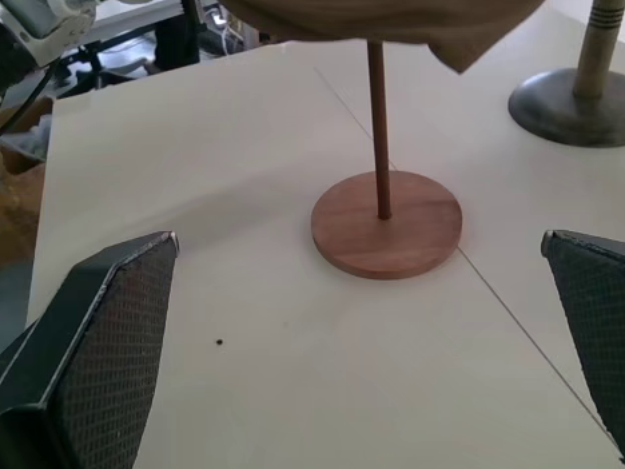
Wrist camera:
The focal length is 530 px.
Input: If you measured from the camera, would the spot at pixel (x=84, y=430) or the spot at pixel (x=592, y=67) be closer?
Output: spot at pixel (x=84, y=430)
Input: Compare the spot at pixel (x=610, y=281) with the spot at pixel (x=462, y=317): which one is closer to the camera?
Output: spot at pixel (x=610, y=281)
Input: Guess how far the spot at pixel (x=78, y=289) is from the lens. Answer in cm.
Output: 7.1
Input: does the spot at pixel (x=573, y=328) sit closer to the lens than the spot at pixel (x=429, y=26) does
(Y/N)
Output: Y
